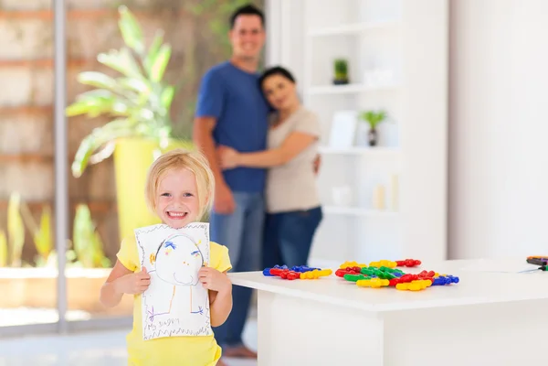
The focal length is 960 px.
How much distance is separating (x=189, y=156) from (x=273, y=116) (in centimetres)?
209

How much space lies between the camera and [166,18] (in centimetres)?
529

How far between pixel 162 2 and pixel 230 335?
1.97 m

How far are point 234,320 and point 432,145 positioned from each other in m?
1.46

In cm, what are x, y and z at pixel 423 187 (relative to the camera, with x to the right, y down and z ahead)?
(77, 2, 498)

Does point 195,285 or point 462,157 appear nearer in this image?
point 195,285

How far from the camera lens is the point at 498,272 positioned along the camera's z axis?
2.57 meters

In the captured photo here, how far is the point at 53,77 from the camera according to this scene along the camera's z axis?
5.10 metres

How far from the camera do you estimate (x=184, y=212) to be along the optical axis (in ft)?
7.34

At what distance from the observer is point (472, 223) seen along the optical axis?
500 centimetres

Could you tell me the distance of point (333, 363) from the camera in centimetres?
218

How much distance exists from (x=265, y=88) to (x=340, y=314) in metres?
2.19

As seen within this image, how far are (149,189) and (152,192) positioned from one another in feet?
0.04

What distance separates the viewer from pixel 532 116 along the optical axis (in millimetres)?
4605

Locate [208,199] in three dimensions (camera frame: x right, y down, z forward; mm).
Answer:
(-156, 38, 2299)

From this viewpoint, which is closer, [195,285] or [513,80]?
[195,285]

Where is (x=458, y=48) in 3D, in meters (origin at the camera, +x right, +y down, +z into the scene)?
(0.97, -0.71, 5.07)

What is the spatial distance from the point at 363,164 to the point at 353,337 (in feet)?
11.0

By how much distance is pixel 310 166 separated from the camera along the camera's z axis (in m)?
4.29

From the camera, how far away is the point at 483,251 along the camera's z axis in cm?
491
